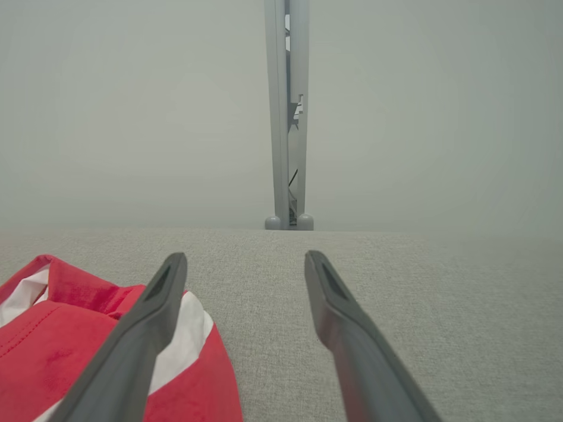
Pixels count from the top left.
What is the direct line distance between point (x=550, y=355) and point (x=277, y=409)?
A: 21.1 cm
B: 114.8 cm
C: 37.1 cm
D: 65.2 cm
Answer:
A: 21.1 cm
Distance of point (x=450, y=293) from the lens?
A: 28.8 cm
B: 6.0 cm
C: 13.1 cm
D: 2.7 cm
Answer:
A: 28.8 cm
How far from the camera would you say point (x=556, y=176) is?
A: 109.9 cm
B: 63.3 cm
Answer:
B: 63.3 cm
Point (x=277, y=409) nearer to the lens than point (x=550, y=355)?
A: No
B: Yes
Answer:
B: Yes
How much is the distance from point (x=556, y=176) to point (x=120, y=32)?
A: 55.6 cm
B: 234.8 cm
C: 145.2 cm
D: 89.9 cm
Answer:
D: 89.9 cm
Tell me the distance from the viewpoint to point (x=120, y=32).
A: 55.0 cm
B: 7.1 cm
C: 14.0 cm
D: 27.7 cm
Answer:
A: 55.0 cm
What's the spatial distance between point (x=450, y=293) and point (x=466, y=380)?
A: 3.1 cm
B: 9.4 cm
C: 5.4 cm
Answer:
B: 9.4 cm
